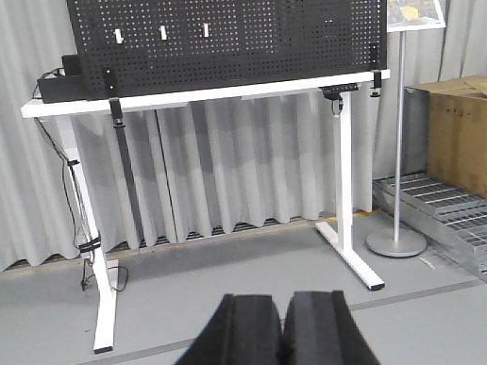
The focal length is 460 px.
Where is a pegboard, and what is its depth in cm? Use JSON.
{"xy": [163, 46], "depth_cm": 140.7}
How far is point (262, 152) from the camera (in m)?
2.345
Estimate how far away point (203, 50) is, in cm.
144.2
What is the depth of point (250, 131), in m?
2.256
